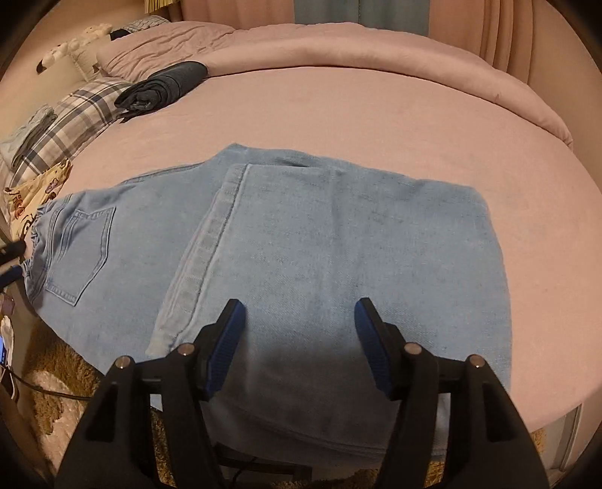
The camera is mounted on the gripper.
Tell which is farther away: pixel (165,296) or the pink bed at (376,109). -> pink bed at (376,109)
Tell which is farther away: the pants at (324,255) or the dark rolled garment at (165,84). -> dark rolled garment
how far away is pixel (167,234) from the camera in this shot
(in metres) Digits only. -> 0.164
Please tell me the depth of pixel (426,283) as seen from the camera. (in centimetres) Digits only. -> 12.5
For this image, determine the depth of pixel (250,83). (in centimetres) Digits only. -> 41.8
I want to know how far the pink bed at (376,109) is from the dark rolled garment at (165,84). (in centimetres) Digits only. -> 49.8
